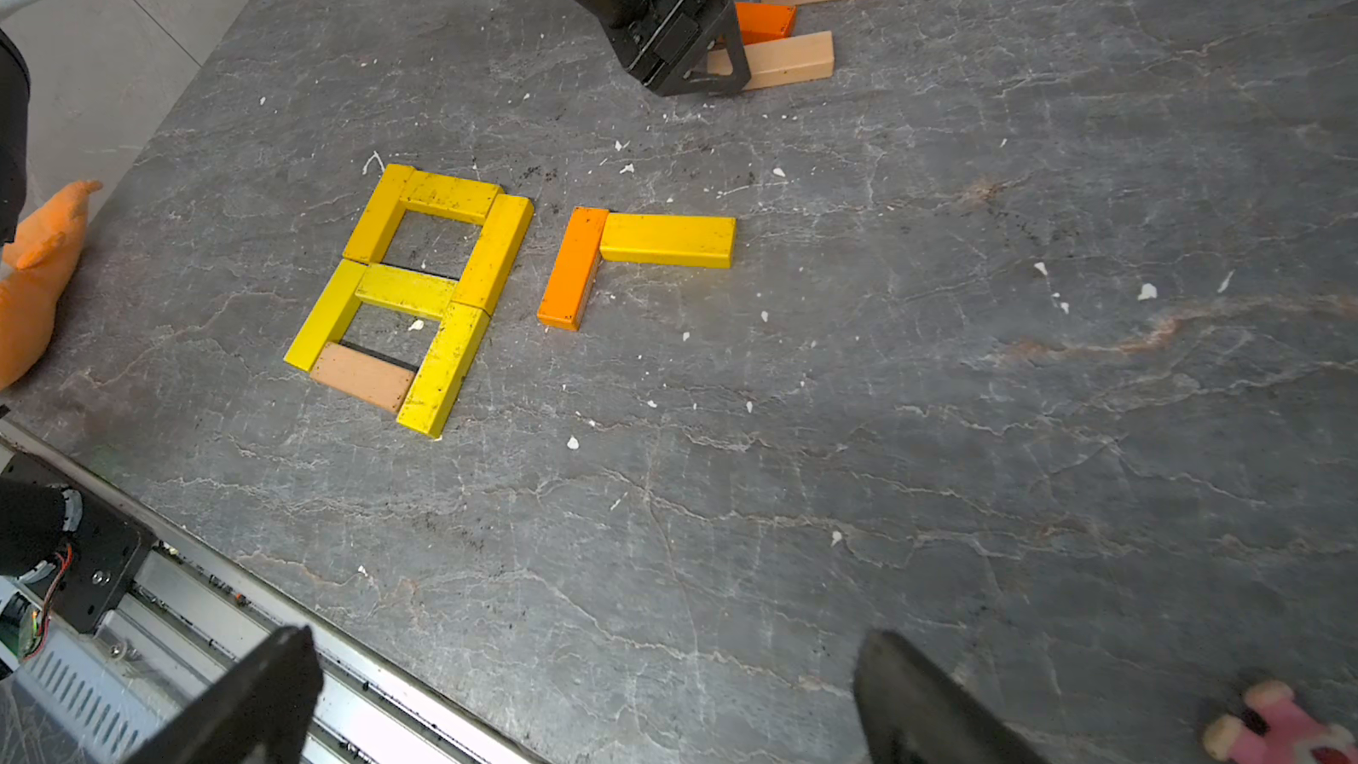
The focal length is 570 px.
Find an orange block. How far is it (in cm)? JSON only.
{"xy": [581, 245], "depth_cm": 40.7}
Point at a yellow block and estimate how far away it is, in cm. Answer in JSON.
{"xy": [433, 394], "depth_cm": 39.1}
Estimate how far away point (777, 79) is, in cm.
42.7
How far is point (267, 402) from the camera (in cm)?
44.8
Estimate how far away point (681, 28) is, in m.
0.340
